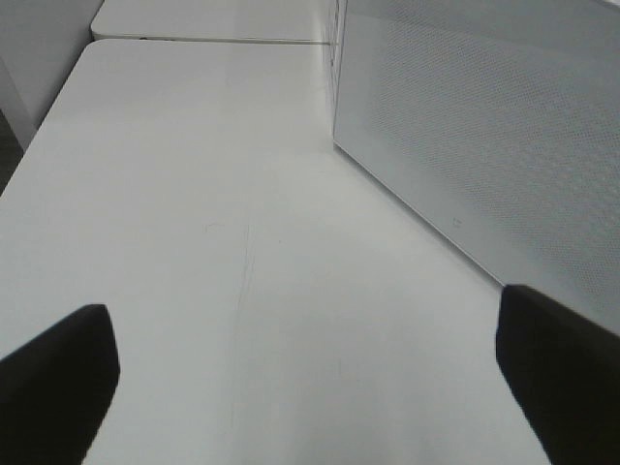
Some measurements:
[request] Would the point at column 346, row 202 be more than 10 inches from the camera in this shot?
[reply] yes
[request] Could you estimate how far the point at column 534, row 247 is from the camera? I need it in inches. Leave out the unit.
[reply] 14.7
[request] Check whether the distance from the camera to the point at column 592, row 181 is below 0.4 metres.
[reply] yes
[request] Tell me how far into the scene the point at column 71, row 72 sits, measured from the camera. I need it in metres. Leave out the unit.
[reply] 0.657
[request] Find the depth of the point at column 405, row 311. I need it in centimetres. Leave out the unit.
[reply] 40.8
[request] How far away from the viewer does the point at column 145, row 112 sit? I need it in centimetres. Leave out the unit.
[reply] 58.3
